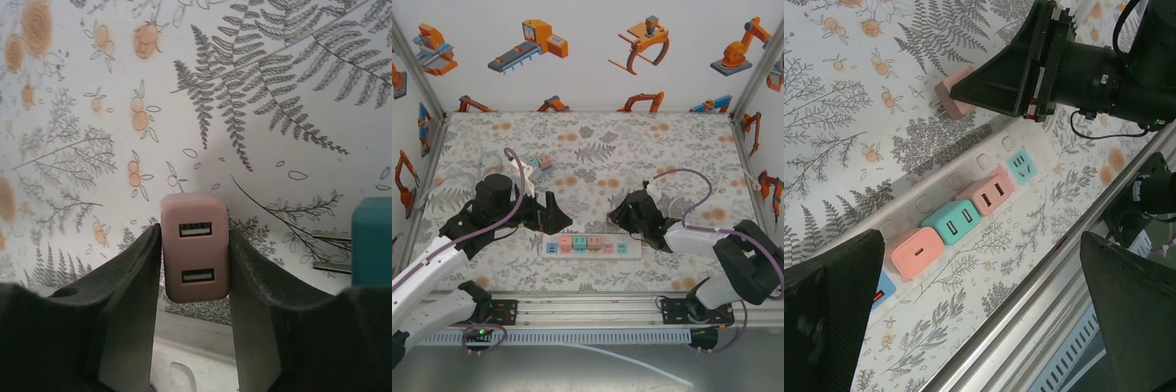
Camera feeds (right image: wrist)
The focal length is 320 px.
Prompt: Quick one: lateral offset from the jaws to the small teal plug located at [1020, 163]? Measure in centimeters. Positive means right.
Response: 4.6

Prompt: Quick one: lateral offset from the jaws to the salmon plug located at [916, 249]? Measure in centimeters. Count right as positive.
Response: -5.1

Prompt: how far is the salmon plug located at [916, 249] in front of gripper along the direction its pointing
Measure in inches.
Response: 2.0

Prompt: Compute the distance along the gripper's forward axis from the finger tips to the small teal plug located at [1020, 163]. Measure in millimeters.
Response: 189

